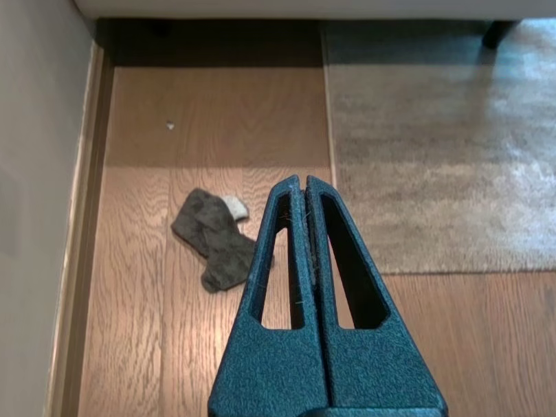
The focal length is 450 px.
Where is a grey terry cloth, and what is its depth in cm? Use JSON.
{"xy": [204, 224], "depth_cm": 69.4}
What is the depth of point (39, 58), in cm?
57.6
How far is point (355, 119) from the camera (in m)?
0.821
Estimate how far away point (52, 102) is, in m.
0.614
